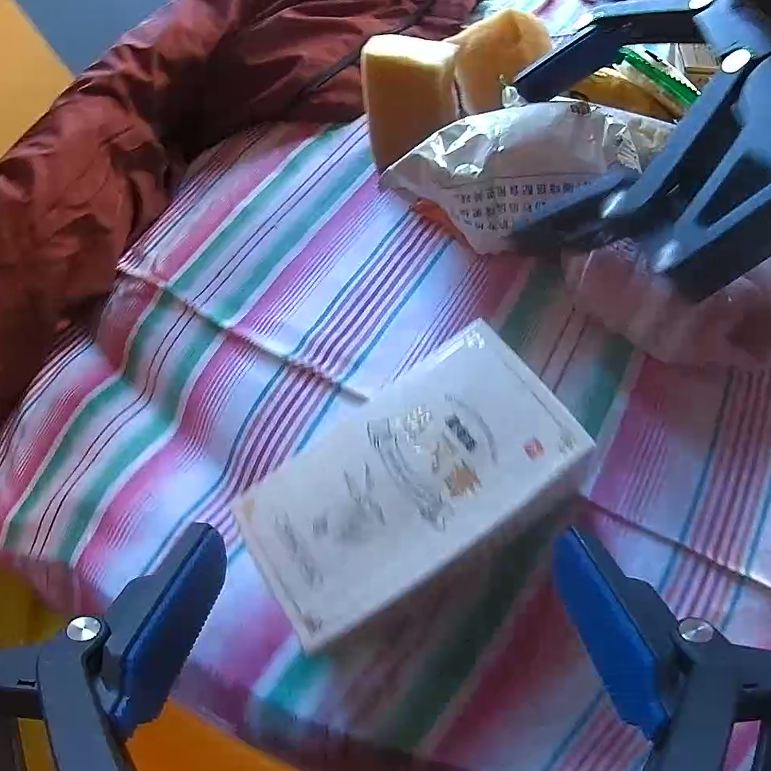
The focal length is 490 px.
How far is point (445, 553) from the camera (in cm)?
12.1
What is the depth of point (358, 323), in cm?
22.3
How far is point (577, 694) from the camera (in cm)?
13.6
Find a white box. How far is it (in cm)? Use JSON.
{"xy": [463, 452], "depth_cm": 12.9}
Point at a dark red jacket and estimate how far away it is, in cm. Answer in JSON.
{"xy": [264, 42], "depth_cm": 28.9}
